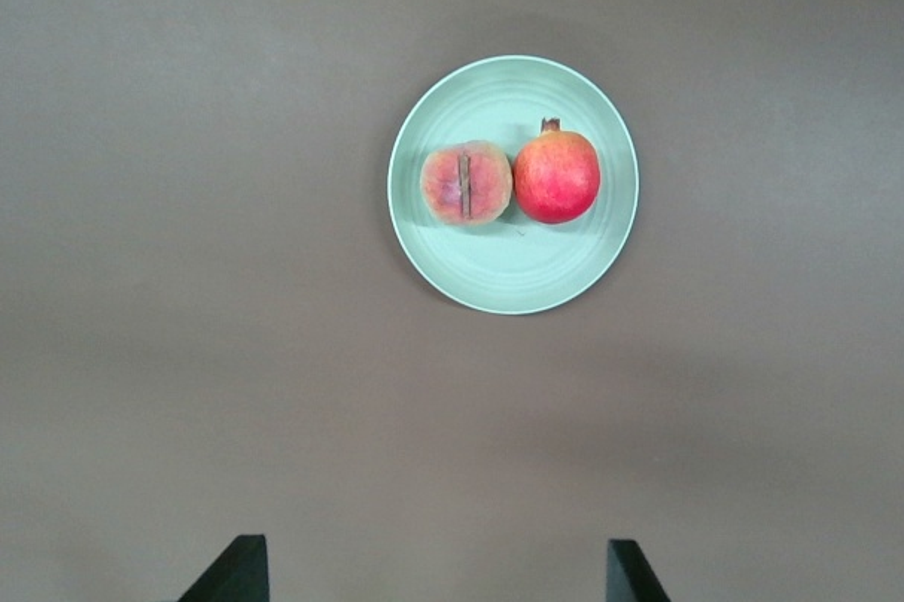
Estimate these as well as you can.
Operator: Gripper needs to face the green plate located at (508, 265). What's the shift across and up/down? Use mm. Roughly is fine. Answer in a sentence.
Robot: The alignment correction needed for the green plate in the gripper's own frame is 42 mm to the right and 87 mm up.
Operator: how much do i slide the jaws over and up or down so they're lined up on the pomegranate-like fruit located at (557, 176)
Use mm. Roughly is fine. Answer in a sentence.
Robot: To line the gripper up with the pomegranate-like fruit located at (557, 176), it should move 77 mm to the right and 158 mm up.
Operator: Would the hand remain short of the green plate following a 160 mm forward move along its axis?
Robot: yes
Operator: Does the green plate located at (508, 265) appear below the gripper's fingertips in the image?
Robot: No.
